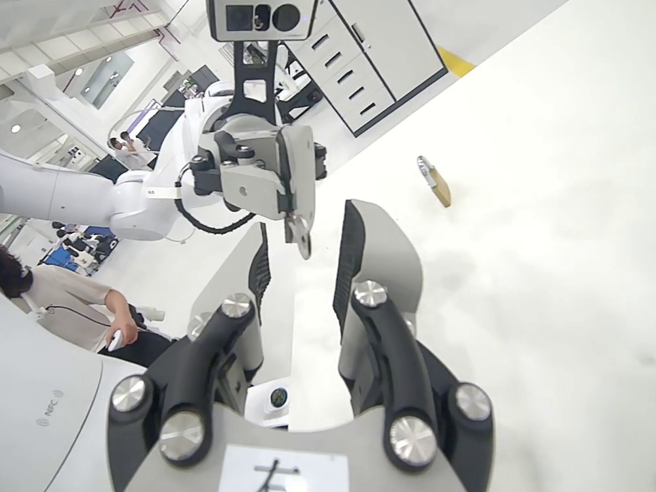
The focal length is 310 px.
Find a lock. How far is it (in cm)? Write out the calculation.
Position in the image: (432, 180)
Edge pixels: (419, 156), (450, 204)
Span in the image = √((450 − 419)² + (204 − 156)²) = 57 px
Actual span ≈ 6.7 cm
Distance from the camera = focal length × actual span ÷ span in the image = 310 × 6.7 ÷ 57 = 36.4 cm
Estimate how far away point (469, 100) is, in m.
0.451
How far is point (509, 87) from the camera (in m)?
0.406
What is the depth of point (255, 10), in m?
0.192
